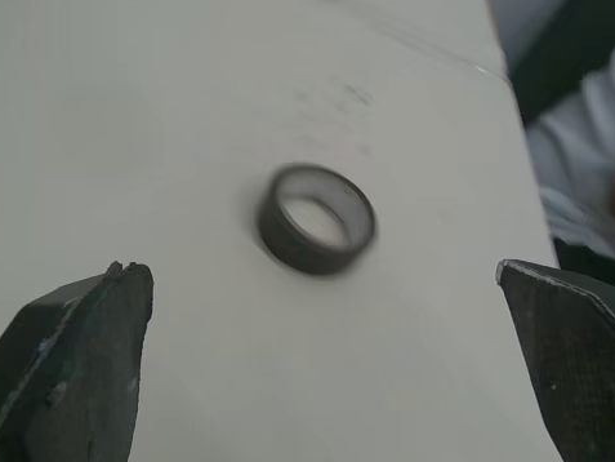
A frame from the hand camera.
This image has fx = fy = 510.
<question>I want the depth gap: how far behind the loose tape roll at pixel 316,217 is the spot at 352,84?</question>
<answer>106 mm</answer>
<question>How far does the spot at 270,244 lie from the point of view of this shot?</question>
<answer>216 mm</answer>
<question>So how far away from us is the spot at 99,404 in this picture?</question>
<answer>71 mm</answer>
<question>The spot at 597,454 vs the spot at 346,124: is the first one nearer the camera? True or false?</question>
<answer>True</answer>
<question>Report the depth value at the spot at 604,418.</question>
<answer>70 mm</answer>
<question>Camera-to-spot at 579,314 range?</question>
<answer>76 mm</answer>
